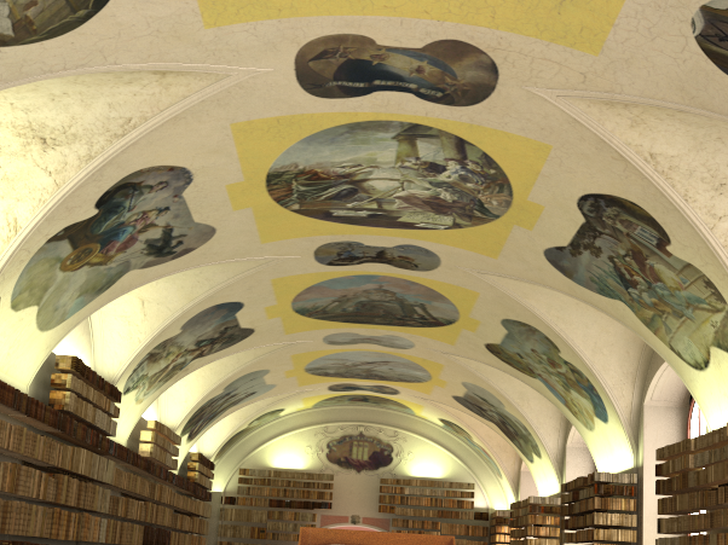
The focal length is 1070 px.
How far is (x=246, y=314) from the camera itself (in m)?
23.7

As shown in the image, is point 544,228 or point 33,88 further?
point 544,228

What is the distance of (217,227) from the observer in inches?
699

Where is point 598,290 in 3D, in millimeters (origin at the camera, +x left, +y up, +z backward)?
(-3956, -308, -18070)

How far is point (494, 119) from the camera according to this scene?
13848 millimetres

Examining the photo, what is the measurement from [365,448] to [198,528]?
25.1 feet

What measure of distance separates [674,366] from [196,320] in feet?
32.5

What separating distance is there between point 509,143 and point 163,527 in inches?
790

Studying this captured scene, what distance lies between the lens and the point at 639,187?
46.0ft

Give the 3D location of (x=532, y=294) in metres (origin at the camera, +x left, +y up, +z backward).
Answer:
(-3.26, -0.42, -20.65)

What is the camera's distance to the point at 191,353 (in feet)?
80.7

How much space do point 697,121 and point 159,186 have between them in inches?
289

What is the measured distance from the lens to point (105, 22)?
1094 centimetres

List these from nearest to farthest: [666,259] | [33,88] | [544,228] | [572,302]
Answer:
[33,88] → [666,259] → [544,228] → [572,302]

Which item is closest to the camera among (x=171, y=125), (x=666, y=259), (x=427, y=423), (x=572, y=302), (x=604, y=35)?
(x=604, y=35)

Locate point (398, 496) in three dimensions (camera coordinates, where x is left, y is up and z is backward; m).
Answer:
(-1.23, -7.96, -37.81)

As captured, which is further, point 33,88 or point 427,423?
point 427,423

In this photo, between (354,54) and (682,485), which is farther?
(682,485)

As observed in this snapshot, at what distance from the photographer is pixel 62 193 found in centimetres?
1394

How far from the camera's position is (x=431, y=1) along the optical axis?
37.3 feet

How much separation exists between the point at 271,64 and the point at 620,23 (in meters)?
4.09

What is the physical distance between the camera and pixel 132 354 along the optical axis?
2172 cm

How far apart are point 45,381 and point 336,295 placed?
7.17 metres
